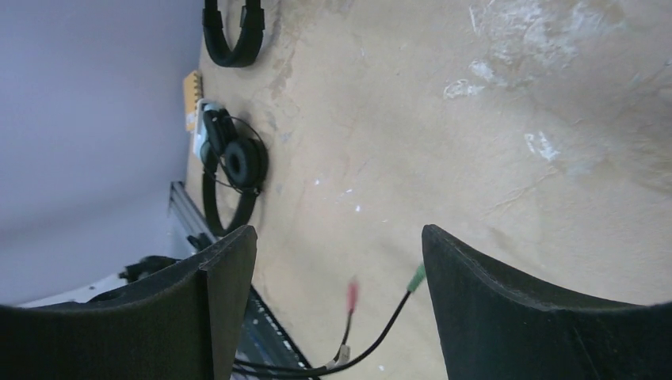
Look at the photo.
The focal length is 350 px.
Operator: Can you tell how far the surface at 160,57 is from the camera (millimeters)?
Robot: Approximately 657 millimeters.
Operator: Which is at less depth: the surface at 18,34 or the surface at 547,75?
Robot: The surface at 547,75 is in front.
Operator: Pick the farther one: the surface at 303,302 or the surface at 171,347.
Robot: That would be the surface at 303,302.
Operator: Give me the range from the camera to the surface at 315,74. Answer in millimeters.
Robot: 395 millimeters.
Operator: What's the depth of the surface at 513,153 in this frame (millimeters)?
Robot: Around 242 millimeters.
